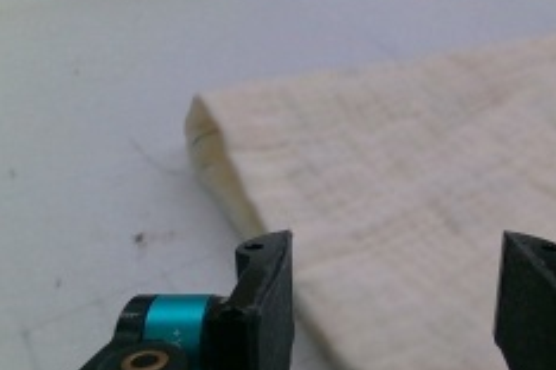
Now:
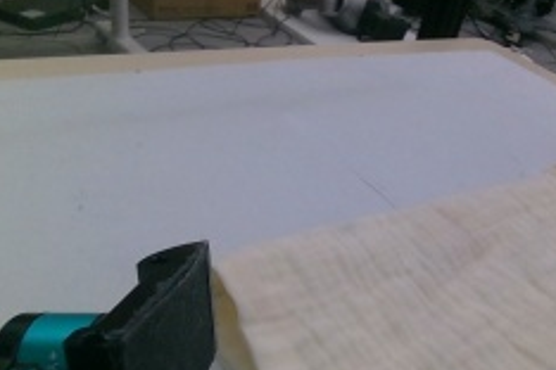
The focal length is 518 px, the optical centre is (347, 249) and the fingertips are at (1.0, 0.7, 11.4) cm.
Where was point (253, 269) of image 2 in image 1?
[243, 102]
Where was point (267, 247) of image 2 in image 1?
[260, 84]
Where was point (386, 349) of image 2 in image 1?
[388, 183]
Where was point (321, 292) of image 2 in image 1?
[318, 128]
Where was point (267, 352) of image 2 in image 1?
[256, 177]
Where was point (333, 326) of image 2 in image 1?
[331, 159]
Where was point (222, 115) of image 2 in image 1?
out of view
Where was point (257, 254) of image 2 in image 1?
[250, 90]
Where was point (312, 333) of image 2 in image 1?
[306, 163]
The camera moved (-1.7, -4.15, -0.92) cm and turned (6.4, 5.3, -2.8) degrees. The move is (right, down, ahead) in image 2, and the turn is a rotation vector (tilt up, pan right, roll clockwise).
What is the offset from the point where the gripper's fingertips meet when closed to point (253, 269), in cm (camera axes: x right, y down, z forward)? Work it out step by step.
Match in image 1: (243, 102)
Lens distortion: small
Without the rotation = (243, 102) rotated by (-6.4, -5.3, 2.8) degrees = (201, 154)
Disparity in y = 154 − 269 = -115 px
Pixels from centre = 154 − 249 = -95 px
Depth = (focal length × move down − pixels from centre × move ahead) ÷ disparity = (518 × (-4.15) − (-95) × (-0.92)) ÷ (-115) = (-2149.7 − 87.4) ÷ (-115) = -2237.1 ÷ (-115) = 19.5 cm
Right of the camera = (x − centre x) × depth ÷ focal length = (253 − 347) × 19.5 ÷ 518 = -3.5 cm
Down from the camera = (y − centre y) × depth ÷ focal length = (269 − 249) × 19.5 ÷ 518 = 0.8 cm
Offset = (right, down, depth) − fingertips = (-3.5, 0.8, 19.5) − (1.0, 0.7, 11.4) = (-4.5, 0.1, 8.1) cm
Would the fingertips close on that exact spot? no
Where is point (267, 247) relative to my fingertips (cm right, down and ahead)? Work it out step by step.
Match in image 1: (260, 84)
Lens distortion: small
Without the rotation = (260, 84) rotated by (-6.4, -5.3, 2.8) degrees = (220, 138)
Disparity in y = 138 − 247 = -109 px
Pixels from centre = 138 − 249 = -111 px
Depth = (focal length × move down − pixels from centre × move ahead) ÷ disparity = (518 × (-4.15) − (-111) × (-0.92)) ÷ (-109) = (-2149.7 − 102.12) ÷ (-109) = -2251.82 ÷ (-109) = 20.7 cm
Right of the camera = (x − centre x) × depth ÷ focal length = (267 − 347) × 20.7 ÷ 518 = -3.2 cm
Down from the camera = (y − centre y) × depth ÷ focal length = (247 − 249) × 20.7 ÷ 518 = -0.1 cm
Offset = (right, down, depth) − fingertips = (-3.2, -0.1, 20.7) − (1.0, 0.7, 11.4) = (-4.2, -0.8, 9.3) cm
Would the fingertips close on that exact spot? no
